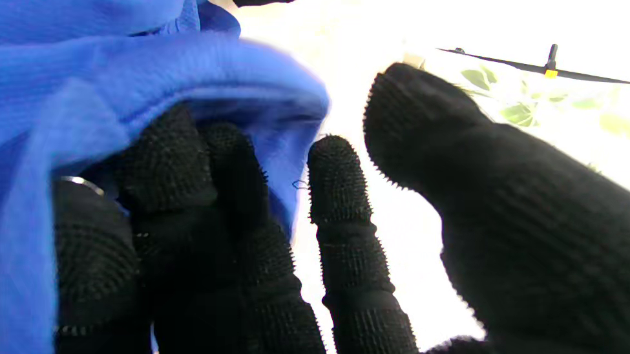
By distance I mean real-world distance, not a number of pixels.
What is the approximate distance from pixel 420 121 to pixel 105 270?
0.069m

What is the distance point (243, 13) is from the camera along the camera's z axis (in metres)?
0.261

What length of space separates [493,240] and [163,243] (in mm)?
69

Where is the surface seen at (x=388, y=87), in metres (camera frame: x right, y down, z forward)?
(0.015, -0.018, 0.074)

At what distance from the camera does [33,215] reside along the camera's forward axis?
2.40 inches

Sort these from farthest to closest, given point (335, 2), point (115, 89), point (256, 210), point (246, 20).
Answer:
point (335, 2), point (246, 20), point (256, 210), point (115, 89)

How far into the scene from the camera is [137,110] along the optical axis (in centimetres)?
8.3

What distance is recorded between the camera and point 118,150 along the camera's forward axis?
3.19 inches

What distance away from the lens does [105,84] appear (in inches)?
3.13

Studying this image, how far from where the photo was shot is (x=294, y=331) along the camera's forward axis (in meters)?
0.094

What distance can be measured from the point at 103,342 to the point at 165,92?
2.37 inches

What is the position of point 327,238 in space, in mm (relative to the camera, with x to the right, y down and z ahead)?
(4, 19, 110)

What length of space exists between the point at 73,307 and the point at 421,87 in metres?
0.082

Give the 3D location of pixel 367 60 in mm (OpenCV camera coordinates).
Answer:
(86, -195, 617)

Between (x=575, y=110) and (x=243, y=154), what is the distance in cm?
84.7

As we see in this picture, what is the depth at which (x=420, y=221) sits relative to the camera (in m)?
0.611

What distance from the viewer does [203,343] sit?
75mm

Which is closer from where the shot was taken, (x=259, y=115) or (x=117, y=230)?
(x=117, y=230)

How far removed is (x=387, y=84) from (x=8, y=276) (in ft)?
0.267

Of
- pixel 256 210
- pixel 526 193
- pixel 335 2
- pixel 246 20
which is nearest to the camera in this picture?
pixel 526 193

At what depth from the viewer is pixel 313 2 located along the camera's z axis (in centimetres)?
36.5

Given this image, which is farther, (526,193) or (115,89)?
(115,89)

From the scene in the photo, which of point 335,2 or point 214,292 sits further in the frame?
point 335,2
